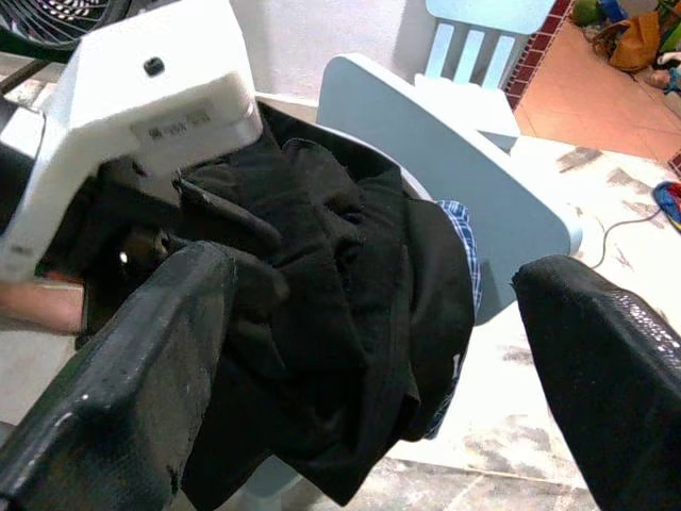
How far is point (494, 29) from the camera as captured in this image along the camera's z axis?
117.8 centimetres

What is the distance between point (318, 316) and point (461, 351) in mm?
148

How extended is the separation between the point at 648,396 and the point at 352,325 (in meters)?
0.21

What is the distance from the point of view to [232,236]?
231mm

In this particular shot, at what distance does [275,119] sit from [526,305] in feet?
1.28

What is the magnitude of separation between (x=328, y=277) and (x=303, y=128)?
0.759ft

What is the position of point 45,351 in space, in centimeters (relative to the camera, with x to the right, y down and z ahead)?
(-58.9, 20.2, 87.0)

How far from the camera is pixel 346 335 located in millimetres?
265

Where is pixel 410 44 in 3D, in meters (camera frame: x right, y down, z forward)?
(0.209, -0.604, 1.260)

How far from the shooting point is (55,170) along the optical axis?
0.392 feet

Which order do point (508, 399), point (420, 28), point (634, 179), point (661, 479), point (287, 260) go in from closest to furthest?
1. point (661, 479)
2. point (287, 260)
3. point (508, 399)
4. point (420, 28)
5. point (634, 179)

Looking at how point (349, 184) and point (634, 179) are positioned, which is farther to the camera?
point (634, 179)

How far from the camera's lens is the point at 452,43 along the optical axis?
1220 mm

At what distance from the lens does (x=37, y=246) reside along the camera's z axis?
0.443 ft

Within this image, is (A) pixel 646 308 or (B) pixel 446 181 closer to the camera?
(A) pixel 646 308

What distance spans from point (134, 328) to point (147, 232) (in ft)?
0.32

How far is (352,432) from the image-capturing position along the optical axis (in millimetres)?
281

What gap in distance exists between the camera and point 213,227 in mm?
217

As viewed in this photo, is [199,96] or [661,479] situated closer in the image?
[661,479]

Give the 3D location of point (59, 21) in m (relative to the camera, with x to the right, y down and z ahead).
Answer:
(-0.318, -0.261, 0.494)

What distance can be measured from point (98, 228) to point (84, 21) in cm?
49.2

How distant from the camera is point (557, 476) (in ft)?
2.78

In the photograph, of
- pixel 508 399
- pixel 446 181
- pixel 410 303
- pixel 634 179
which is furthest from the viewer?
pixel 634 179
